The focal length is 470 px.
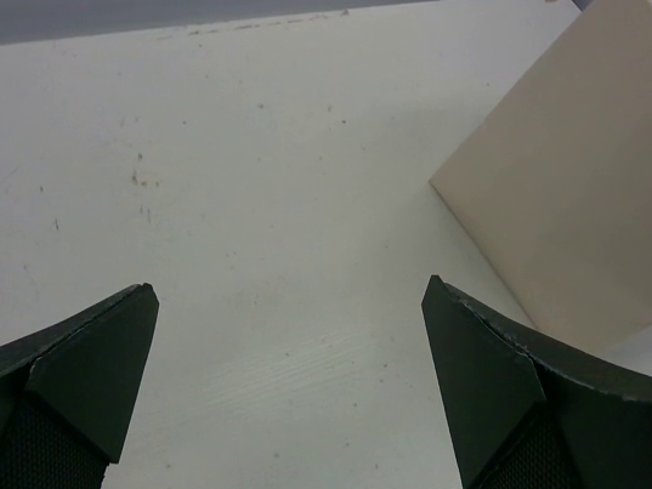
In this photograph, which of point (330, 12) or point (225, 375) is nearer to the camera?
point (225, 375)

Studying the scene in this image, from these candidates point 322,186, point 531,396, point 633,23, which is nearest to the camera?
point 531,396

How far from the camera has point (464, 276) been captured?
54.5 cm

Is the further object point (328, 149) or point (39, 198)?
point (328, 149)

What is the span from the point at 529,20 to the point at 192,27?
561 millimetres

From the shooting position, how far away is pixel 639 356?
0.55m

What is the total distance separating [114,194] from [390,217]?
309 millimetres

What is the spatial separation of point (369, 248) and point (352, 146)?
14.3 cm

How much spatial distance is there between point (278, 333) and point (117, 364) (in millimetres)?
352

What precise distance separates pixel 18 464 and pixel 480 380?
0.10m

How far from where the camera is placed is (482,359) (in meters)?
0.11

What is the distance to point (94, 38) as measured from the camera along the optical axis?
1.942 ft

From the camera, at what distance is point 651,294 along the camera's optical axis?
1.317ft

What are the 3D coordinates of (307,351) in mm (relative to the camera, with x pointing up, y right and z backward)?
(-105, -18, -467)

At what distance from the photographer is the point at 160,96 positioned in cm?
57.1

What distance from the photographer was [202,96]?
58.4cm

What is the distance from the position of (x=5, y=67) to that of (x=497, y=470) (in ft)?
2.17

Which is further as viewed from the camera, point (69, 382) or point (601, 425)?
point (69, 382)

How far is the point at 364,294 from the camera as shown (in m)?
0.51

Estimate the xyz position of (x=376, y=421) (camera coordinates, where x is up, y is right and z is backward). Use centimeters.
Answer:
(-16.8, 4.8, -45.2)

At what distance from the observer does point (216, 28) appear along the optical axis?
2.109ft

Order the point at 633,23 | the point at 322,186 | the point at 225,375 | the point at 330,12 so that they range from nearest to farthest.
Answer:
the point at 633,23
the point at 225,375
the point at 322,186
the point at 330,12

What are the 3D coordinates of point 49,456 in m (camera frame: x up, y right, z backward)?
(-0.042, -0.055, -0.092)
